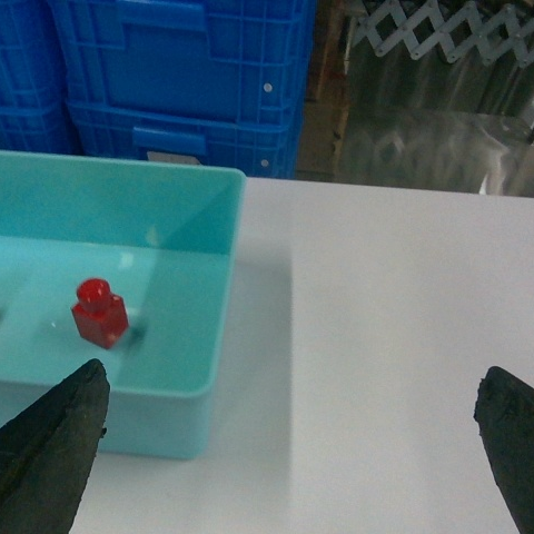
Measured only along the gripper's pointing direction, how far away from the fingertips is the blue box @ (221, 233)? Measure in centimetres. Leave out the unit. 33.6
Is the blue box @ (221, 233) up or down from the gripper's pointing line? down
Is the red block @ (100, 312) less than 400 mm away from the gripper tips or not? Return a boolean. True
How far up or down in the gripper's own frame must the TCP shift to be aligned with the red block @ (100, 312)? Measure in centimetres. 13.1 down
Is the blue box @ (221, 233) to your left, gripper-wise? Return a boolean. True
